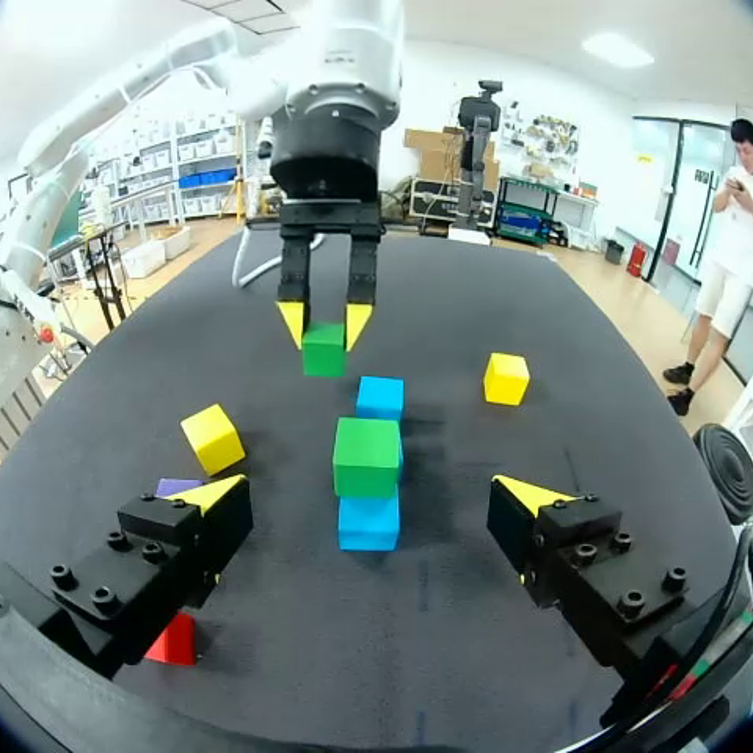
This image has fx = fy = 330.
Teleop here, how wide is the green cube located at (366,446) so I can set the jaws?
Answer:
about 3.0 centimeters
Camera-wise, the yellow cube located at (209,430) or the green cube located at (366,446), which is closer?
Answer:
the green cube
